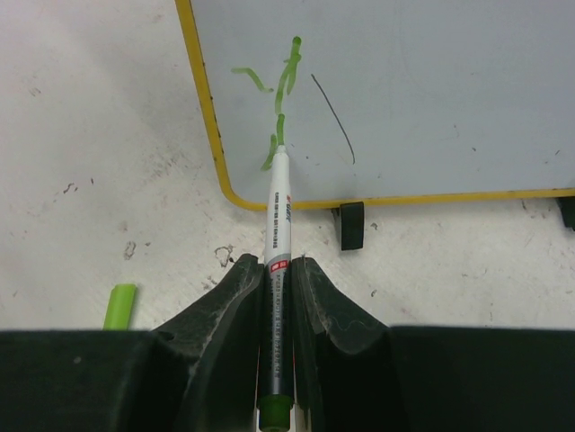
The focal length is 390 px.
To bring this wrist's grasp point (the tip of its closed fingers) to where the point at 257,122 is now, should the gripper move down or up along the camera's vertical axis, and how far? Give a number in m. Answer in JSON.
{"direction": "up", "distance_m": 0.062}

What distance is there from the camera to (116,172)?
0.259m

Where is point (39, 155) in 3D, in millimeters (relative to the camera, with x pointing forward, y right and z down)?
(264, -170, -42)

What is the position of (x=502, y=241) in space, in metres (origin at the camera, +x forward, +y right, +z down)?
(0.240, 0.133, 0.016)

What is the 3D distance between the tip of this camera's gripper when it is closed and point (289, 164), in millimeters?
72

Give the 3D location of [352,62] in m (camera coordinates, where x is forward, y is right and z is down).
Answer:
(0.164, 0.027, -0.064)

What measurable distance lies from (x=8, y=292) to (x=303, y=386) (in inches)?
9.17

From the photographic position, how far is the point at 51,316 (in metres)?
0.232

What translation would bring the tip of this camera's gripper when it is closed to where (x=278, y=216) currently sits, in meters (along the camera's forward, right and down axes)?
(0.007, 0.000, -0.018)

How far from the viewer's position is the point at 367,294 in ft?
0.762

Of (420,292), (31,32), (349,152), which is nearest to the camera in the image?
(349,152)

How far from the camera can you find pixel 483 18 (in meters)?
0.151

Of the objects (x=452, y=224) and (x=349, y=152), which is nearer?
(x=349, y=152)

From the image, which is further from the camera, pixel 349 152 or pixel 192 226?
pixel 192 226

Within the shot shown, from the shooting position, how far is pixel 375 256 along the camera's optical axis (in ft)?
0.784

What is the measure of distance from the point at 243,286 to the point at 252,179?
11.4 centimetres

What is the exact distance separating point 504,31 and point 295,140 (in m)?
0.099

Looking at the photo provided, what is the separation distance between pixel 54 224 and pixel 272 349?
205mm

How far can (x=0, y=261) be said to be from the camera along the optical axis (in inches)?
9.55

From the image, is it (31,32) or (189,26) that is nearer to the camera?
(189,26)

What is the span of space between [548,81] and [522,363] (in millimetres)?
186

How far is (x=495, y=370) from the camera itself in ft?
0.100

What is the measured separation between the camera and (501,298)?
0.230m

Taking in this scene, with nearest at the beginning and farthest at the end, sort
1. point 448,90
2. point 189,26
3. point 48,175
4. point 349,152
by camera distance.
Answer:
point 189,26 < point 448,90 < point 349,152 < point 48,175

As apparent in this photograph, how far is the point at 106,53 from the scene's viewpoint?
0.287m

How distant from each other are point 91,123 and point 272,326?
0.226m

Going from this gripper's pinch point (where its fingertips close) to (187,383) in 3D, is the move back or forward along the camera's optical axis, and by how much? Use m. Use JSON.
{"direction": "back", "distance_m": 0.105}
